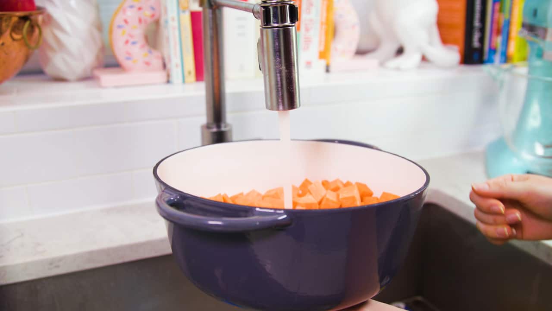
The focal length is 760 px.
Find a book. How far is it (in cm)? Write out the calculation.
Position in the image: (197, 40)
Opposite edges: (192, 2), (200, 80)
Apparent span = sqrt((200 - 192)^2 + (80 - 2)^2) = 78 px
True span ≈ 11.4 cm
Depth = focal length * true span / apparent span = 760 * 11.4 / 78 = 111.1 cm
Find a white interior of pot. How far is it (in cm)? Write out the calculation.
Position in the image: (272, 171)
Opposite edges: (157, 169), (424, 173)
Apparent span = sqrt((424 - 157)^2 + (173 - 169)^2) = 267 px
True span ≈ 29.3 cm
Depth = focal length * true span / apparent span = 760 * 29.3 / 267 = 83.4 cm
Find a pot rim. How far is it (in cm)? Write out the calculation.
Position in the image: (292, 210)
Opposite edges: (155, 179), (427, 185)
Apparent span = sqrt((427 - 155)^2 + (185 - 179)^2) = 272 px
True span ≈ 24.2 cm
Depth = focal length * true span / apparent span = 760 * 24.2 / 272 = 67.6 cm
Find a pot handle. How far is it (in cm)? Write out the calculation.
Position in the image: (217, 221)
Opposite edges: (158, 210), (289, 224)
Apparent span = sqrt((289 - 158)^2 + (224 - 210)^2) = 132 px
True span ≈ 11.3 cm
Depth = focal length * true span / apparent span = 760 * 11.3 / 132 = 65.1 cm
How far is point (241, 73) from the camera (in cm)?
116.0
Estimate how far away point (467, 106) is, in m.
1.257
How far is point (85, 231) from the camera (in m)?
0.936
